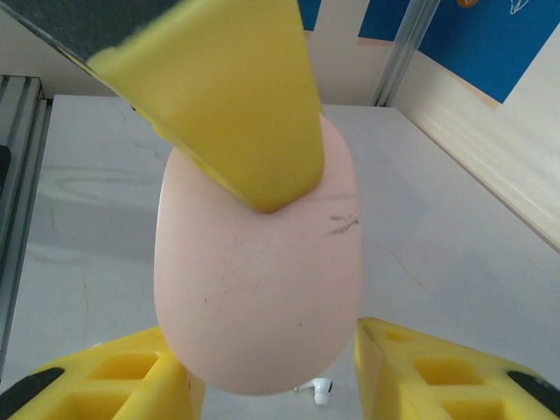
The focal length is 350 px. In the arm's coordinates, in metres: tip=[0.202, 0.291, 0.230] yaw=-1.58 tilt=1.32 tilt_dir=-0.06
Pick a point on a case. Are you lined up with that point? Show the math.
Case: at (258, 280)
Going straight down, the gripper lands at: (283, 332)
Offset right in the image ≈ -0.012 m
Offset up in the image ≈ -0.005 m, after correcting for the viewing angle (in raw pixels, the point is above the landing spot)
Image right, in the arm's axes = (cos(yaw), sin(yaw)) = (cos(-1.58), sin(-1.58)) = (-0.009, -1.000)
Image up, in the arm's axes = (-sin(yaw), cos(yaw)) = (1.000, -0.009)
Move = offset right · image right + offset up · image up = -0.012 · (-0.009, -1.000) + (-0.005) · (1.000, -0.009) = (-0.005, 0.012) m
Goal = tip + move = (0.202, 0.291) + (-0.005, 0.012) = (0.197, 0.303) m
Length of the move = √((-0.005)² + 0.012²) = 0.013 m
Lined up (within 0.02 m)? 0.013 < 0.02, so yes
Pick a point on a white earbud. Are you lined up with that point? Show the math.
White earbud: at (317, 388)
Going straight down, the gripper lands at: (283, 332)
Offset right in the image ≈ 0.080 m
Offset up in the image ≈ 0.071 m, after correcting for the viewing angle (in raw pixels, the point is below the landing spot)
Image right, in the arm's axes = (cos(yaw), sin(yaw)) = (cos(-1.58), sin(-1.58)) = (-0.009, -1.000)
Image up, in the arm's axes = (-sin(yaw), cos(yaw)) = (1.000, -0.009)
Move = offset right · image right + offset up · image up = 0.080 · (-0.009, -1.000) + 0.071 · (1.000, -0.009) = (0.070, -0.081) m
Goal = tip + move = (0.202, 0.291) + (0.070, -0.081) = (0.272, 0.210) m
Length of the move = √(0.070² + (-0.081)²) = 0.107 m
Lined up (within 0.02 m)? 0.107 ≥ 0.02, so no
